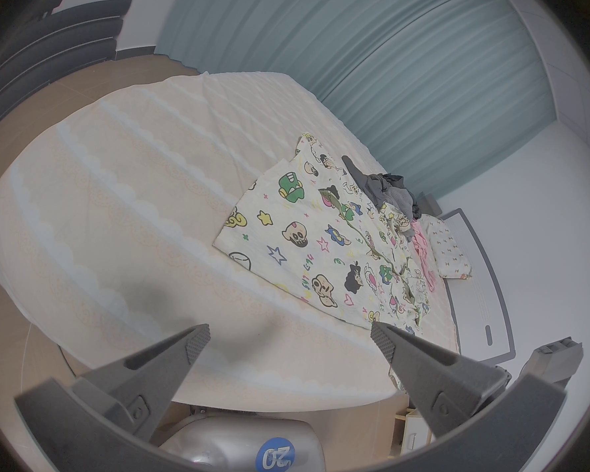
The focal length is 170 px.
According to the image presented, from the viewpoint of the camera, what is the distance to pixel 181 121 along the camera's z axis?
0.635 feet

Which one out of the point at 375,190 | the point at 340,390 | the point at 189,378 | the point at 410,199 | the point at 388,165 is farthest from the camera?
the point at 388,165

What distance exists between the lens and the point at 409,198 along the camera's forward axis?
0.616 metres

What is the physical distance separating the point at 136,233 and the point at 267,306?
0.445 ft

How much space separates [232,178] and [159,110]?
6.54 inches

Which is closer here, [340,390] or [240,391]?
[240,391]

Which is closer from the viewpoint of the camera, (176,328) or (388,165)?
(176,328)

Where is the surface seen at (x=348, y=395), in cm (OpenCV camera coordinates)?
(7.3, 21.0, 16.9)

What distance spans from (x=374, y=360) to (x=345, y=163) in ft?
1.846

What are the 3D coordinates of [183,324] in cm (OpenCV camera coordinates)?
(-8.5, 6.7, 10.6)

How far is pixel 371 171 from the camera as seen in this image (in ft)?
2.725

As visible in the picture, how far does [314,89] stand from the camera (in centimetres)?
112.7

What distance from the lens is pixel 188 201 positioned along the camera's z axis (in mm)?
155

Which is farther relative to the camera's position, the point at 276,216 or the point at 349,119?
the point at 349,119

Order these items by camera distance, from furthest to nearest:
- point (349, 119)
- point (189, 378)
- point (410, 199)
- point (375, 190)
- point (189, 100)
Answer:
point (349, 119) > point (410, 199) > point (375, 190) > point (189, 100) > point (189, 378)

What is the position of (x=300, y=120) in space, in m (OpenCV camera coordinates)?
(0.020, -0.381, 0.504)

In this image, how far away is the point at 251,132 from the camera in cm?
29.0

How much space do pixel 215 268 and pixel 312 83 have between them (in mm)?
1582

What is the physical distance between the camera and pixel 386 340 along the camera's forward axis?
0.072 meters

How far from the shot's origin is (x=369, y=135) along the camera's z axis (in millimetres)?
1359

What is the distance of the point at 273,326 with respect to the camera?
153 mm

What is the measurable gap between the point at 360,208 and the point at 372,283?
0.200m

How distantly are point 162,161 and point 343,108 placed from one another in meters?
1.565
